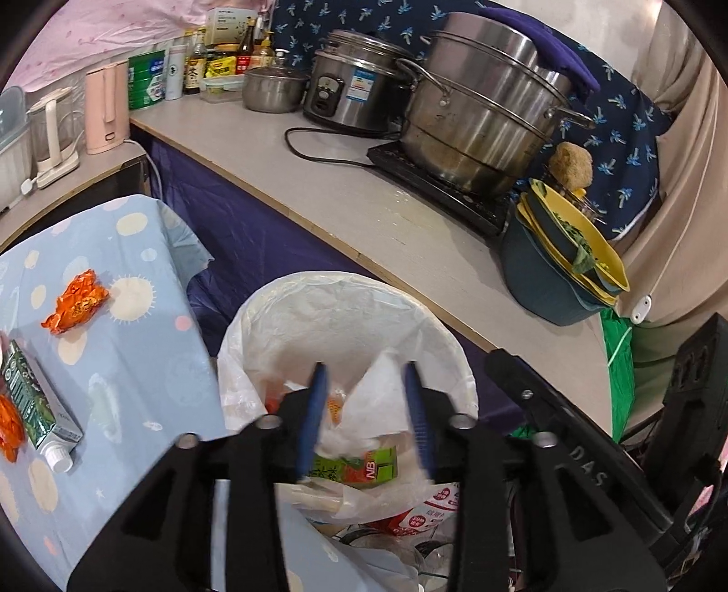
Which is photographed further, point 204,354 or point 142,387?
point 204,354

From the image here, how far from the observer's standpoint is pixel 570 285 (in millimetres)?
292

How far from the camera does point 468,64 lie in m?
0.294

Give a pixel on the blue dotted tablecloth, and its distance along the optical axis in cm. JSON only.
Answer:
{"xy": [137, 364], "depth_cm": 19.5}

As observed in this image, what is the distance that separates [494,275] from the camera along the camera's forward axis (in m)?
0.401

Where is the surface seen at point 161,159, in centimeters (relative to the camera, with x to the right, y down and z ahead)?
(-57.1, -38.0, 56.0)

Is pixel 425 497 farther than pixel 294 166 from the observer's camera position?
No

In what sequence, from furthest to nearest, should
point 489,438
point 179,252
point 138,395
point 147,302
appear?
point 179,252
point 147,302
point 138,395
point 489,438

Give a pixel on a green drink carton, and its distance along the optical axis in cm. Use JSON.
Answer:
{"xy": [360, 469], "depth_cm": 25.9}

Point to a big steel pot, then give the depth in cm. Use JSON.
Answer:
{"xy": [482, 119], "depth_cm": 33.8}

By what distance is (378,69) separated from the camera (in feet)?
1.540

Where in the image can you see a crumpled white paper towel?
(382, 392)

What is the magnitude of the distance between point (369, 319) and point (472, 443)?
29.4 centimetres

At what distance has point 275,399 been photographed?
14.52 inches

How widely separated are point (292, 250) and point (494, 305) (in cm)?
36.3

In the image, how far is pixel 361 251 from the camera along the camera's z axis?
0.333m

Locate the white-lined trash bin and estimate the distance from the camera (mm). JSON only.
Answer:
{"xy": [346, 292], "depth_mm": 328}

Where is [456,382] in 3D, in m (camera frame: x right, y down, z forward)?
(0.099, 0.094, 0.282)

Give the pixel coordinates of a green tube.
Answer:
(32, 405)

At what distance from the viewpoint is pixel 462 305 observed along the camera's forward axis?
331 millimetres

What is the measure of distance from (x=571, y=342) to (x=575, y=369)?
55mm

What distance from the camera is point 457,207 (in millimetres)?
439

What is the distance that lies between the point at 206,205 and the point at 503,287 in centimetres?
64.9
